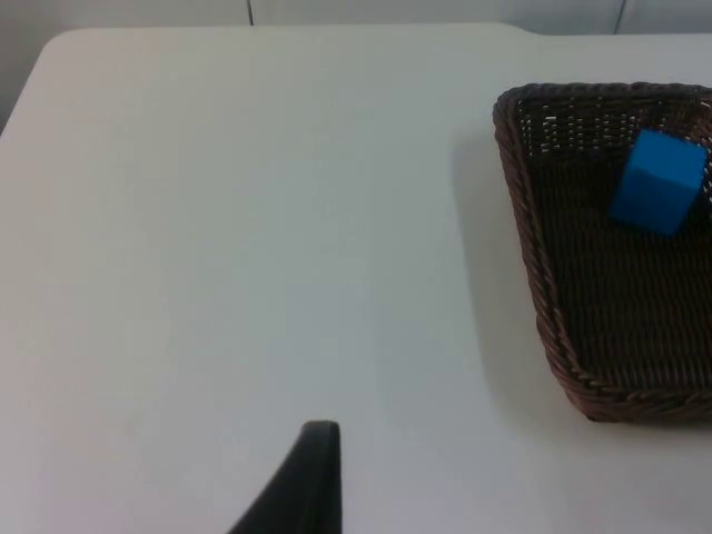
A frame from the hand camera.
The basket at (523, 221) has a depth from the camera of 455 millimeters.
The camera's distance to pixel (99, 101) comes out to 652 millimeters.
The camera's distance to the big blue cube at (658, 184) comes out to 489 millimeters.
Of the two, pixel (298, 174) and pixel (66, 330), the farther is pixel (298, 174).
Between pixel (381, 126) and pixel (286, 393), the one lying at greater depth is pixel (381, 126).
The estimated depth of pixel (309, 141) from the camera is 616 millimeters.
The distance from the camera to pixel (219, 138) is 618 millimeters.
